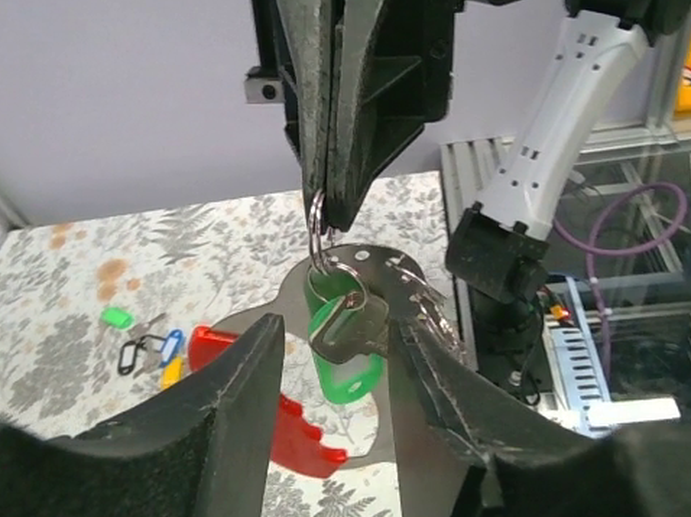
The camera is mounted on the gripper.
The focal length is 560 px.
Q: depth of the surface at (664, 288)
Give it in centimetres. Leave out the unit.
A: 60.6
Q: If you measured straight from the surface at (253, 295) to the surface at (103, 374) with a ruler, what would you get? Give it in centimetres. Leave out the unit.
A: 20.5
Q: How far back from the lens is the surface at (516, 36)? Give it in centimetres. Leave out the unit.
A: 71.7
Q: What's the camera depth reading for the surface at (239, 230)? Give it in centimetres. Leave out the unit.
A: 81.0
